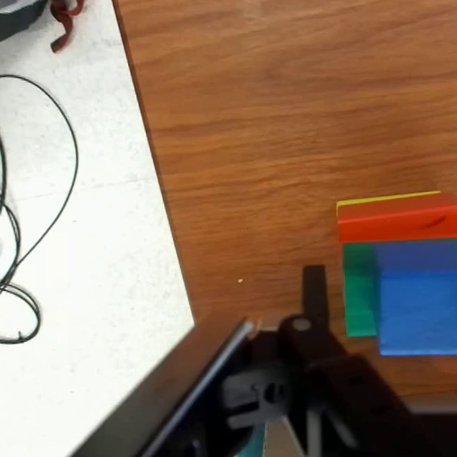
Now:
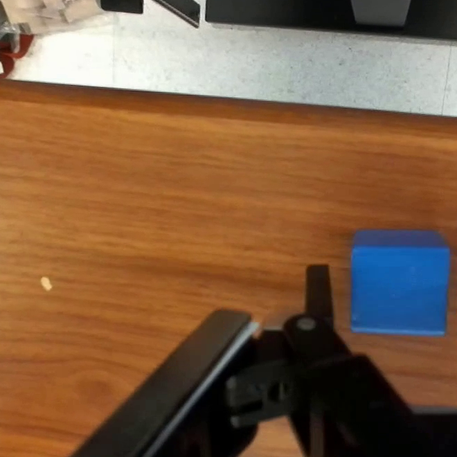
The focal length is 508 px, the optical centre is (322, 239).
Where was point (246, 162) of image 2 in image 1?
out of view
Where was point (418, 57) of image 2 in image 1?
out of view
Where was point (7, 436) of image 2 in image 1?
[442, 114]
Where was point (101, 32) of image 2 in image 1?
out of view
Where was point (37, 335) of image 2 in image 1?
out of view
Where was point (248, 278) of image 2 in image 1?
out of view
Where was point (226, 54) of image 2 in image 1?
out of view
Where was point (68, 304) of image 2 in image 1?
out of view
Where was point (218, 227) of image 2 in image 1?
out of view
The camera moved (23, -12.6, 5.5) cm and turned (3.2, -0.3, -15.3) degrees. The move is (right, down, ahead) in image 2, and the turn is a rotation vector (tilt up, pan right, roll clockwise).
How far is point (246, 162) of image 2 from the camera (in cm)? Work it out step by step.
Match in image 1: out of view, so can't triangulate
Depth by eye: about 19.5 cm
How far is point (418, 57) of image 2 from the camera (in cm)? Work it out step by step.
Match in image 1: out of view, so can't triangulate
Depth by eye: about 87.9 cm
